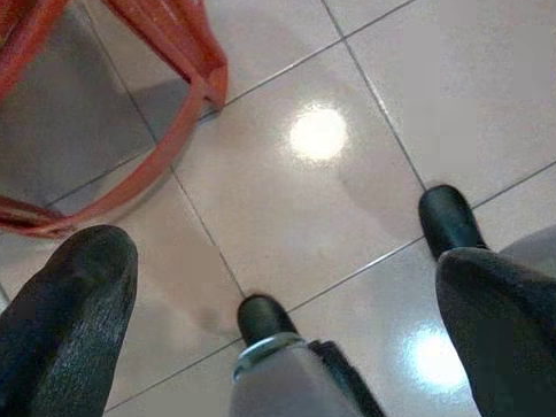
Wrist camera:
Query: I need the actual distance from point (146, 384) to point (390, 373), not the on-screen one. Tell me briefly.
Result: I get 353 mm.
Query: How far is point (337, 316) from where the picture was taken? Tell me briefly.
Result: The camera is 669 mm from point (337, 316).
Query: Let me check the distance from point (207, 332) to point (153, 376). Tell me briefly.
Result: It's about 102 mm.
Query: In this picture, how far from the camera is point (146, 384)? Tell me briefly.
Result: It's roughly 664 mm from the lens.
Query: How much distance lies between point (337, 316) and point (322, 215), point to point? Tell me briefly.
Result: About 148 mm apart.
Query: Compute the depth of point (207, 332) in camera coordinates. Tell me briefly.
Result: Close to 668 mm.
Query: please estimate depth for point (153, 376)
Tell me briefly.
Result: About 665 mm.
